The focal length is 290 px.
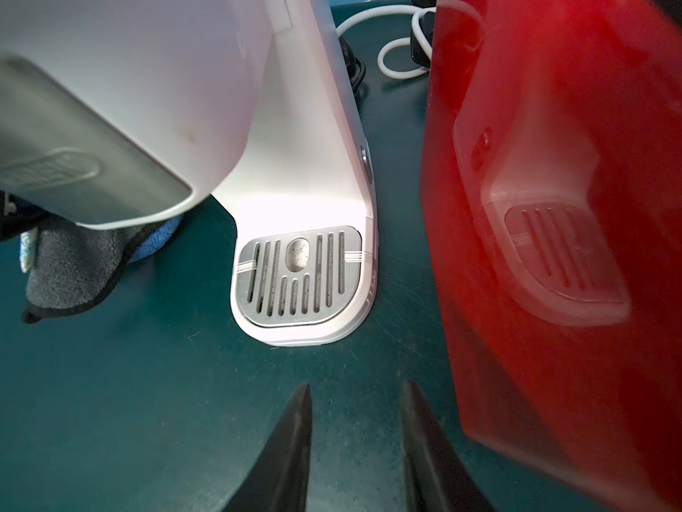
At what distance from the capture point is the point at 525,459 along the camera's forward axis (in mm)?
162

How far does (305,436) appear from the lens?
0.303ft

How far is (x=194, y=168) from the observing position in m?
0.085

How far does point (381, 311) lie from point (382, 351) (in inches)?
1.10

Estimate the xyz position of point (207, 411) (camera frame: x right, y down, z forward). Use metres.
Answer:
(-0.099, 0.108, 0.219)

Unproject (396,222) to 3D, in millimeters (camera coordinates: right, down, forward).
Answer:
(49, -27, 249)

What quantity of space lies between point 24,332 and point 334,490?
1.110 feet

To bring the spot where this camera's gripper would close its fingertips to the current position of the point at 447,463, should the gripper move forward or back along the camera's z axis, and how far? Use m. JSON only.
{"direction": "back", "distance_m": 0.029}

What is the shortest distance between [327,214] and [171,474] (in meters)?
0.207

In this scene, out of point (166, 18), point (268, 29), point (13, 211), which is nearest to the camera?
point (166, 18)

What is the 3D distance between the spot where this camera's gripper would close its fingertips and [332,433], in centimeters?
11.4

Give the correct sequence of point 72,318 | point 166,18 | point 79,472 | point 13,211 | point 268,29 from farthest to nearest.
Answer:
point 72,318
point 79,472
point 13,211
point 268,29
point 166,18

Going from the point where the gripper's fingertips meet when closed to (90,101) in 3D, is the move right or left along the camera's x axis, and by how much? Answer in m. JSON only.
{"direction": "left", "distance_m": 0.059}

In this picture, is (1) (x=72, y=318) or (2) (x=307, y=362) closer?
(2) (x=307, y=362)

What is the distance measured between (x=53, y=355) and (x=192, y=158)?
0.315m

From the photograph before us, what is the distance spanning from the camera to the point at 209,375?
9.08 inches

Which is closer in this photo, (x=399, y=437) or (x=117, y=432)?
(x=399, y=437)

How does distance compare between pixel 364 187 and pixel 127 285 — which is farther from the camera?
pixel 127 285

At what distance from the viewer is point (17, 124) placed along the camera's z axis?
6.7cm

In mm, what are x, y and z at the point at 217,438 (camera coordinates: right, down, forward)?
(-88, 121, 209)

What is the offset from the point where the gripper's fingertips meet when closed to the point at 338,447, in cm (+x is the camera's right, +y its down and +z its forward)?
(-0.4, 6.7, 9.2)

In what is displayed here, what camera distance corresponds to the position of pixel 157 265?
11.52 inches

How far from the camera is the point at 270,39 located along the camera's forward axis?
13.1cm

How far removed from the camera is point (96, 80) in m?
0.066

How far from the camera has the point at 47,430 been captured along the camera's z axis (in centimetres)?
24.4

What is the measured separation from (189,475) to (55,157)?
0.696ft

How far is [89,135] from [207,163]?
27mm
